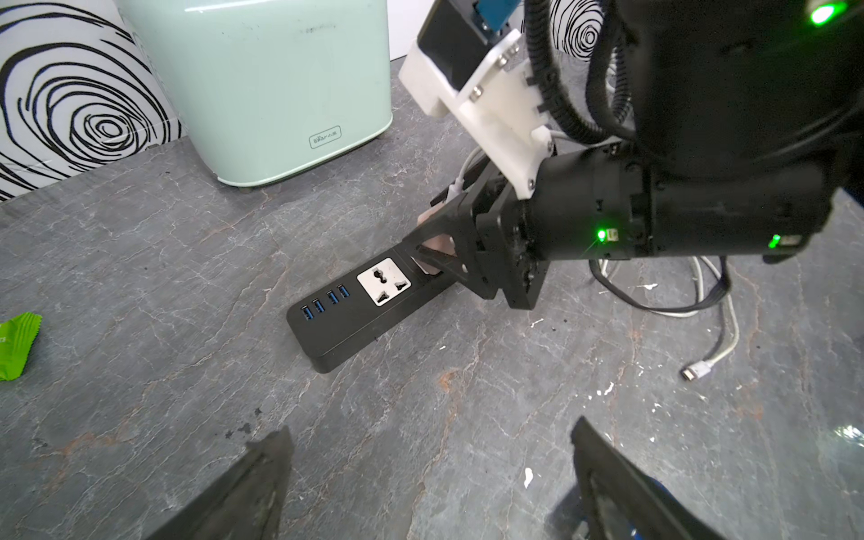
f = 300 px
fingertip-to-black power strip located at (x=337, y=319) distance - 15.5cm
